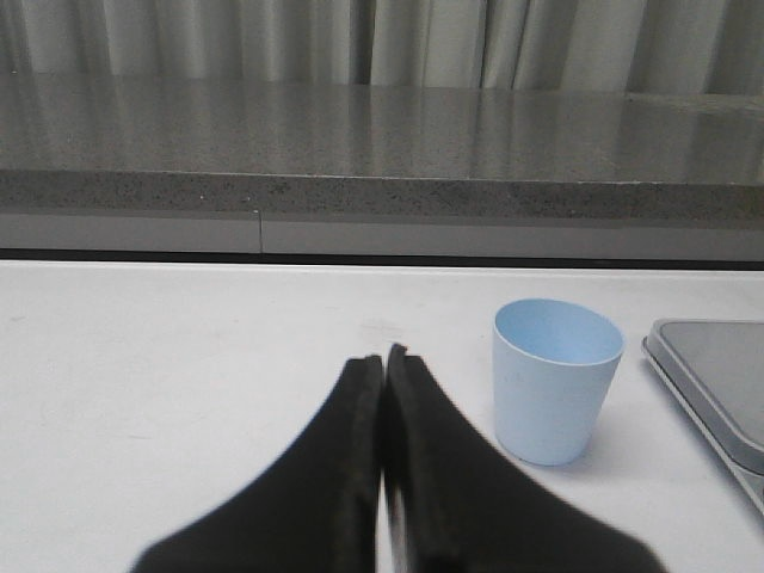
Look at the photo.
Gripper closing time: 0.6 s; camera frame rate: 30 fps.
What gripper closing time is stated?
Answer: 0.6 s
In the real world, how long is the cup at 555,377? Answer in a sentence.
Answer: Tip to tip, the cup at 555,377 measures about 10.1 cm.
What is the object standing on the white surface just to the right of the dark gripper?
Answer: It is a light blue cup.
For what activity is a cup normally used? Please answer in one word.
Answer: Drinking
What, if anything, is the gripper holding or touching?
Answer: Nothing visible
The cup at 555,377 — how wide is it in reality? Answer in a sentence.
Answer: To fit around the cup at 555,377, the fingers should spread 6.7 cm.
